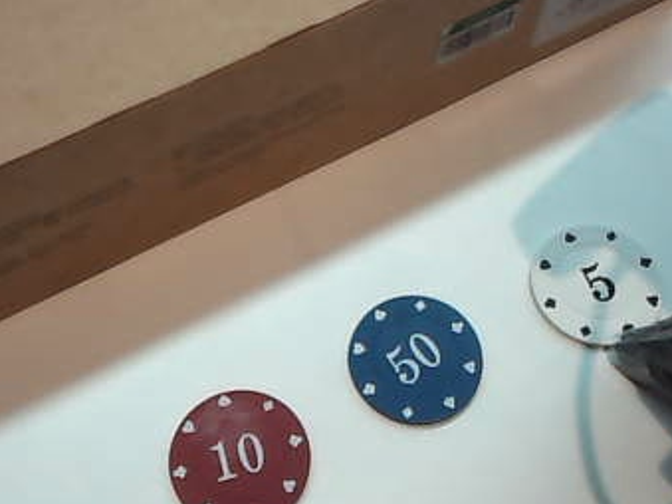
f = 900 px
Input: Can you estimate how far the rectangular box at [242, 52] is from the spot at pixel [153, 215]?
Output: 60 millimetres
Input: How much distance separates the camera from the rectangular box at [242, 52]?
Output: 222 millimetres
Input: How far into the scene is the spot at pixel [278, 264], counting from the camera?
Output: 271 millimetres
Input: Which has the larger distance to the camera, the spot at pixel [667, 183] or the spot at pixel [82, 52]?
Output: the spot at pixel [667, 183]
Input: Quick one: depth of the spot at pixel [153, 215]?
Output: 257 millimetres
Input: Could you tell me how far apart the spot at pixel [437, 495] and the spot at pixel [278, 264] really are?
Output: 81 millimetres
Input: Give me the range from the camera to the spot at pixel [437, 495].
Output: 244 millimetres
